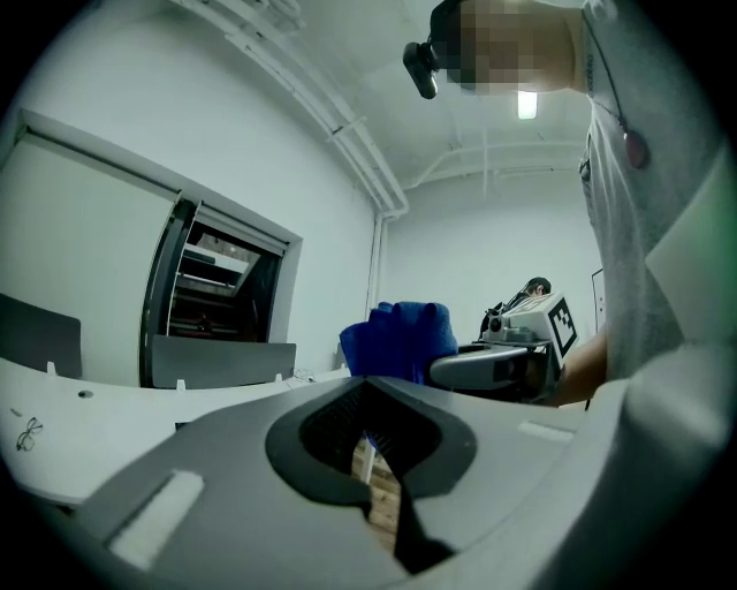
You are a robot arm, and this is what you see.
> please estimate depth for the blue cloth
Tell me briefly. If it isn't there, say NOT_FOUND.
From the viewpoint of this photo, the blue cloth is 13cm away.
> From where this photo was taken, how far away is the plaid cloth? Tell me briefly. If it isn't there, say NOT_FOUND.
NOT_FOUND
